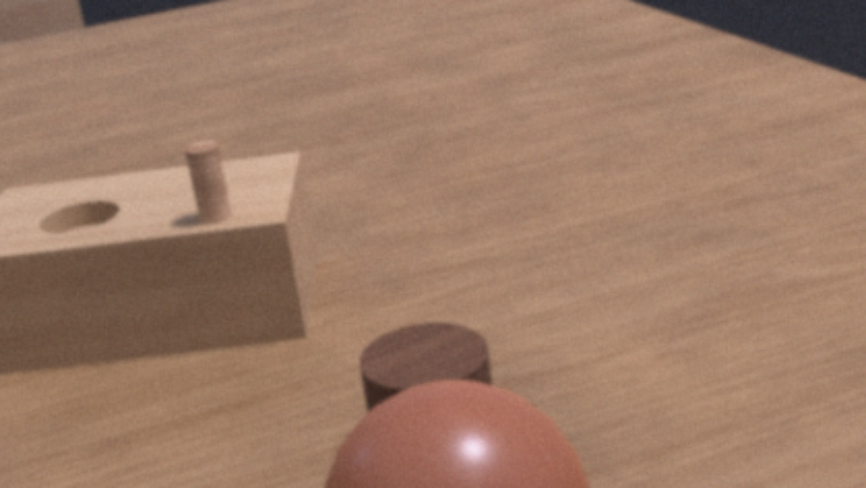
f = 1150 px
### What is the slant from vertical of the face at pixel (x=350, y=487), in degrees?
40

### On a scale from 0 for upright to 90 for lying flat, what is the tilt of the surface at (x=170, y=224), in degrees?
89

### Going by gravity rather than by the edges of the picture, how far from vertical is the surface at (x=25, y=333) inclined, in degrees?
0

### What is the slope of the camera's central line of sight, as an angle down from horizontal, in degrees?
25

